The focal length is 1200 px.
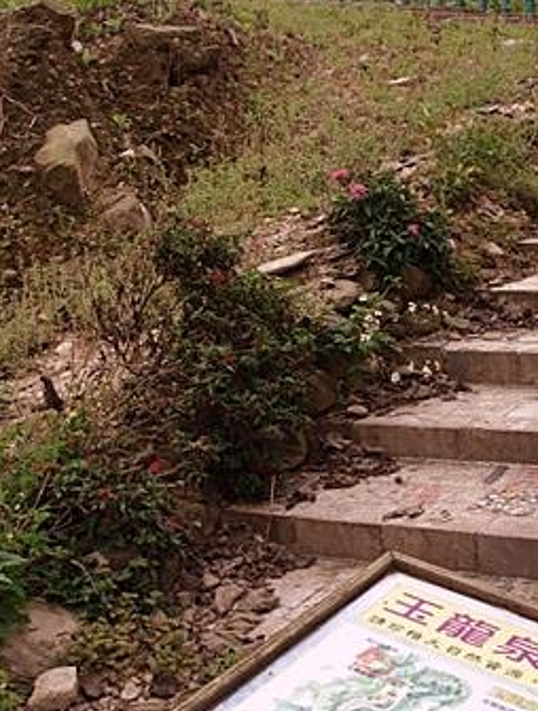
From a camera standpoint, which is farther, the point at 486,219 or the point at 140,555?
the point at 486,219

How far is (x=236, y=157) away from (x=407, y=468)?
323 centimetres

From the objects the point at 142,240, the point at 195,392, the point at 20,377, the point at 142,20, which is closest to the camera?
the point at 195,392

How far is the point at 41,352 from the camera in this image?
5095 mm

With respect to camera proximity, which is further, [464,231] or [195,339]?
[464,231]

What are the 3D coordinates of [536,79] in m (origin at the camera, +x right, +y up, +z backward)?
(1.66, 1.72, -7.29)

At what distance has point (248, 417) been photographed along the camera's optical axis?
4150 mm

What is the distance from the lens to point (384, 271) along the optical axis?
16.4ft

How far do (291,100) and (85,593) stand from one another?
4732 mm

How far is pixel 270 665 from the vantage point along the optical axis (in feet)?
4.38

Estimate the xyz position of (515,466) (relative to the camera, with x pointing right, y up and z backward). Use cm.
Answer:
(86, -39, -414)

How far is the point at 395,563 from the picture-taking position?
1.47 meters

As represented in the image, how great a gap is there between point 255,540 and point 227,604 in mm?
398

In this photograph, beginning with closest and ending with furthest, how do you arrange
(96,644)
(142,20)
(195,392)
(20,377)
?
1. (96,644)
2. (195,392)
3. (20,377)
4. (142,20)

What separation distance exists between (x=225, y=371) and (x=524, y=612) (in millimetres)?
2821

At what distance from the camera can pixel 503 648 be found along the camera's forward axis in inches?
52.0

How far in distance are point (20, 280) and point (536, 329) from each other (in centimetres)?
250

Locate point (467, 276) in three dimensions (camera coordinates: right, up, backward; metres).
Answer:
(0.86, 0.35, -5.18)

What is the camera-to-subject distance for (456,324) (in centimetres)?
498

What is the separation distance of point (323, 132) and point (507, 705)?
591 cm

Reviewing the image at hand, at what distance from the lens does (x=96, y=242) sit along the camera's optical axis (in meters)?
6.07

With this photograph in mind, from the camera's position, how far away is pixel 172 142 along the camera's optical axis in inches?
279

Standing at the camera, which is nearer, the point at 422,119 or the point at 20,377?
the point at 20,377
